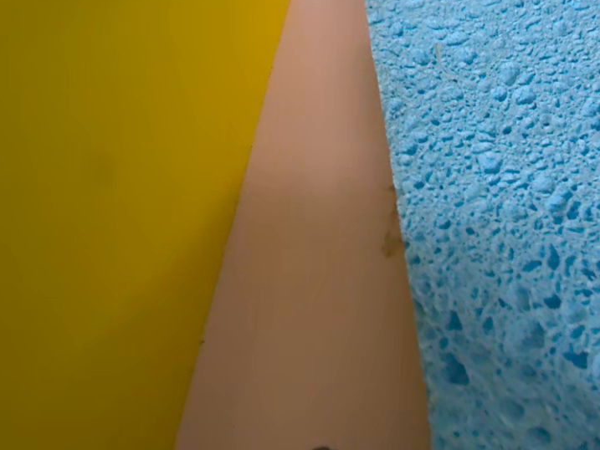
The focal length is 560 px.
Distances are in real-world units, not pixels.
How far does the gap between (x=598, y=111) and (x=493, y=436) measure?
0.071 metres

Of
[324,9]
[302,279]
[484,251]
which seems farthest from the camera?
[324,9]

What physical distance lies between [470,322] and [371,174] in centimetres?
4.8

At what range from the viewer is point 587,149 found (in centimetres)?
11.0

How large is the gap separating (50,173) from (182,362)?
45 millimetres

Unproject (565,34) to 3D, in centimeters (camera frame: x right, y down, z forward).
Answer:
(6.6, -4.5, 12.8)

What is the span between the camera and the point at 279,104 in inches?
6.04

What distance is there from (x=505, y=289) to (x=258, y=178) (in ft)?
0.218

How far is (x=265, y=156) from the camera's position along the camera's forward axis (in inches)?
5.75

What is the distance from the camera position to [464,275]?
105 millimetres

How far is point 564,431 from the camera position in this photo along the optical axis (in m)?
0.086

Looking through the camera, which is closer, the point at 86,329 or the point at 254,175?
the point at 86,329

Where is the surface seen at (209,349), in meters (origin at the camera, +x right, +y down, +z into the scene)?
(-0.015, 0.022, 0.125)

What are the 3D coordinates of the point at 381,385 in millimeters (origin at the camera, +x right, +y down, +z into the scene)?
(16, 29, 113)

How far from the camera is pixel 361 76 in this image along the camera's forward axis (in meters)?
0.153

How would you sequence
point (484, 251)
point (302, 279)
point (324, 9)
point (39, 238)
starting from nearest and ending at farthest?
point (39, 238) → point (484, 251) → point (302, 279) → point (324, 9)

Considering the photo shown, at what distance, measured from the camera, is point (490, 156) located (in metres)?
0.116

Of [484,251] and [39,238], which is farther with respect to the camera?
[484,251]

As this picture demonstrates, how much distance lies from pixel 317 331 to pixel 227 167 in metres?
0.040

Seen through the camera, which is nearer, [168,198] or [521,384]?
[521,384]

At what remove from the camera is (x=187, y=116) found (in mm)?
119

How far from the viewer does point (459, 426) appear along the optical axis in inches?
3.64

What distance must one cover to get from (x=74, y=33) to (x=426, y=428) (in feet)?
0.269
